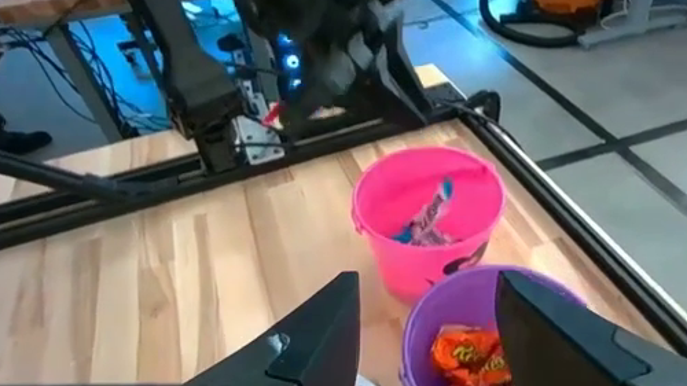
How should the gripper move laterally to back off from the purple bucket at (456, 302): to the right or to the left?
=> left
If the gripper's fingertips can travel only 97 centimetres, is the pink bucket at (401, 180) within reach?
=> yep
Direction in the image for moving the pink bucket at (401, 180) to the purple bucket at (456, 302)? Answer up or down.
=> down
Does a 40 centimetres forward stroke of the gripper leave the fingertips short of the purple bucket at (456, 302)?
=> nope
